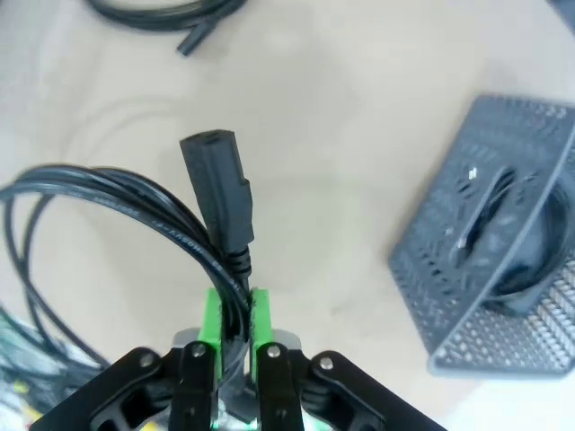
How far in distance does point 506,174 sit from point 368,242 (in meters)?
0.144

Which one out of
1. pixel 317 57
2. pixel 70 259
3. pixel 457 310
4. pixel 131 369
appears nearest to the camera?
pixel 131 369

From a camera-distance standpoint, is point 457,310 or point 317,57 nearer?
point 457,310

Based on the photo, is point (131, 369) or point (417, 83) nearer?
point (131, 369)

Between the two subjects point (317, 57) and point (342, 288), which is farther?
point (342, 288)

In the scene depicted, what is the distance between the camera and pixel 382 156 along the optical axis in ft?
0.869

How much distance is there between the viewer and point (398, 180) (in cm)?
27.6

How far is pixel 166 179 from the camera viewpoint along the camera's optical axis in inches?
10.09

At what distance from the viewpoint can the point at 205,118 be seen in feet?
0.780

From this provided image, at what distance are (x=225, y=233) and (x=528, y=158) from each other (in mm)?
195

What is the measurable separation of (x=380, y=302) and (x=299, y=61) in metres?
0.251

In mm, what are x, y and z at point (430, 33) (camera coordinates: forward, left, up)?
(219, -118, 157)

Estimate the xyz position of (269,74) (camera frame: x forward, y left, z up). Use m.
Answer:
(0.228, 0.014, 0.112)

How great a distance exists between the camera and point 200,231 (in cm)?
12.1

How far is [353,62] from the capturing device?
0.748 ft

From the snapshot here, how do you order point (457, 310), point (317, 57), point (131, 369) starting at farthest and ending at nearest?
point (317, 57), point (457, 310), point (131, 369)

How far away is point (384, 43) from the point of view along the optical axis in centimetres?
22.2

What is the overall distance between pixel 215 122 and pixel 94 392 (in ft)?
0.683

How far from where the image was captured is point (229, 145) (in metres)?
0.105

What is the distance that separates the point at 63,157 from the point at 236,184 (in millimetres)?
222

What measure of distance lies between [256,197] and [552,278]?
1.397ft

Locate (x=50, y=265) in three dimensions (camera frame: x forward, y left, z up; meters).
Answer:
(0.282, 0.251, -0.044)

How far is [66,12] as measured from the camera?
181 millimetres
